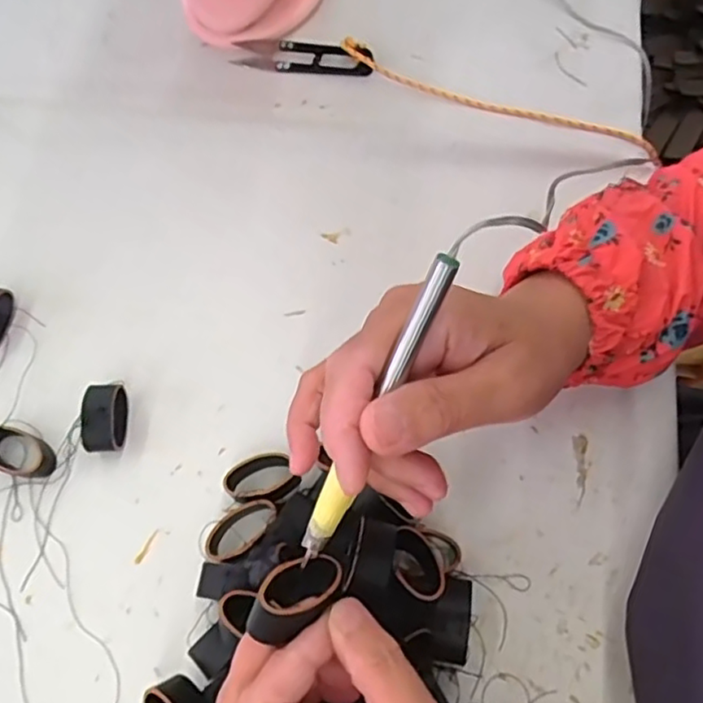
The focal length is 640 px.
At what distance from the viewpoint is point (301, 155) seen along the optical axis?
41.7 cm

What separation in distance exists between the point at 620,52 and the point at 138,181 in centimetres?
33.6

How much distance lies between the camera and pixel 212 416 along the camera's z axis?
0.369m

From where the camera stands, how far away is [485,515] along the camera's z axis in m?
0.339

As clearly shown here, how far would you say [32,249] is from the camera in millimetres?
404

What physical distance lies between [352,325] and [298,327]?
3.3 centimetres

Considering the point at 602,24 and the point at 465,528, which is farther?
the point at 602,24

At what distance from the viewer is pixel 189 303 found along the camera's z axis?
38.9cm

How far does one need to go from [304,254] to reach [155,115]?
0.148 m

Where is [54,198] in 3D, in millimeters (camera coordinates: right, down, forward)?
(-196, -101, 419)

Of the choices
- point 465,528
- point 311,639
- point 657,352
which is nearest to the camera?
point 311,639

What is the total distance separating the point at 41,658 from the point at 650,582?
30.3 cm

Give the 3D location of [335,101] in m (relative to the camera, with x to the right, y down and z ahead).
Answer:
(-0.011, -0.167, 0.425)

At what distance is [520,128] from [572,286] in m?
0.175

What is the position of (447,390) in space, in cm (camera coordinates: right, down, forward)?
(3.4, 1.4, 22.3)

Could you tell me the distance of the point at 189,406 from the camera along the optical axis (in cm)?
37.1

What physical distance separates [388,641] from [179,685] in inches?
4.86

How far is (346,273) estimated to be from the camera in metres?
0.394

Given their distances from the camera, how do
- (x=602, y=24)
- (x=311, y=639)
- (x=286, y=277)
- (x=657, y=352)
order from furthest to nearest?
1. (x=602, y=24)
2. (x=286, y=277)
3. (x=657, y=352)
4. (x=311, y=639)

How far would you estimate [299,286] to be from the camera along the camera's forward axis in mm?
393

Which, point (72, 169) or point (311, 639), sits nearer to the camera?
point (311, 639)

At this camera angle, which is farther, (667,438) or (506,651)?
(667,438)

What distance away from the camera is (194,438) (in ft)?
1.199
